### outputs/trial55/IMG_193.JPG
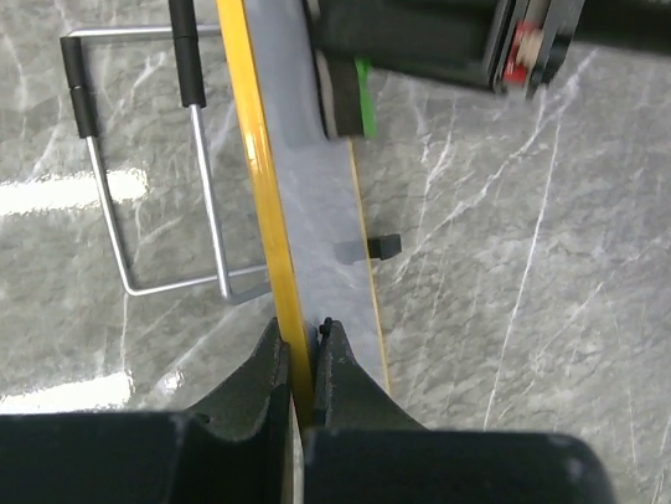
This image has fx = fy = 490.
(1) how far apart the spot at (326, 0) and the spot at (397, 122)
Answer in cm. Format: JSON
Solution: {"answer_cm": 14.9}
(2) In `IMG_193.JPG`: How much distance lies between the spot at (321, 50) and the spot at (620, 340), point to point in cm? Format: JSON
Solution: {"answer_cm": 38.8}
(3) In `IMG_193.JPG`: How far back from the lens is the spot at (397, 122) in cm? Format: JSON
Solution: {"answer_cm": 34.8}
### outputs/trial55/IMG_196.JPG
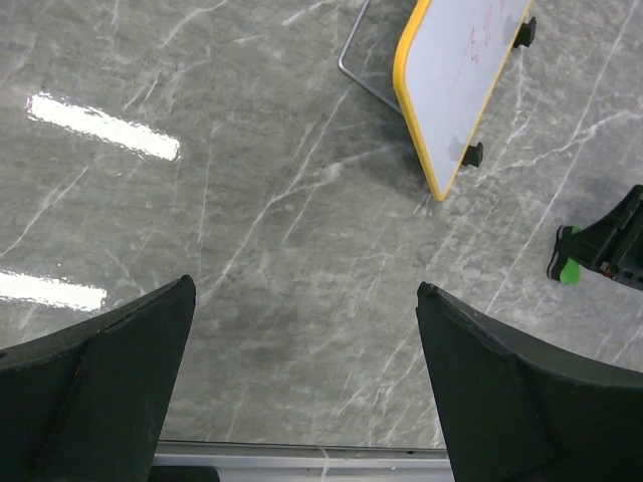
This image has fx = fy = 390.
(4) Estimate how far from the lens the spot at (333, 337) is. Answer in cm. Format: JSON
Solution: {"answer_cm": 38.3}
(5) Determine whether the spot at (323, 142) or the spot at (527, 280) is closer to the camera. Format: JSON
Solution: {"answer": "spot at (323, 142)"}
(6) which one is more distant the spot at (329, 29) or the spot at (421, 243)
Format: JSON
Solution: {"answer": "spot at (421, 243)"}
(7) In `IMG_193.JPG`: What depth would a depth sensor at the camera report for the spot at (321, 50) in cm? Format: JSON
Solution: {"answer_cm": 21.0}
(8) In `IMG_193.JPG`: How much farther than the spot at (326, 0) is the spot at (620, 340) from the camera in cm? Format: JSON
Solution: {"answer_cm": 22.9}
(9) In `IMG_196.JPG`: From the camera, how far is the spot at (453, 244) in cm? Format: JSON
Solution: {"answer_cm": 43.2}
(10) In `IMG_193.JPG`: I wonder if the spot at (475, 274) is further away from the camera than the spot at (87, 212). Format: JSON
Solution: {"answer": true}
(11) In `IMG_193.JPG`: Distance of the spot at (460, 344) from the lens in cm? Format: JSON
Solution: {"answer_cm": 38.1}
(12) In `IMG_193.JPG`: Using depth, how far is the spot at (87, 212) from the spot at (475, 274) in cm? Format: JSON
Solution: {"answer_cm": 27.7}
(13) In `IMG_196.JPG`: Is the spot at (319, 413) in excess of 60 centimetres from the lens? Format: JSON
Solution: {"answer": false}
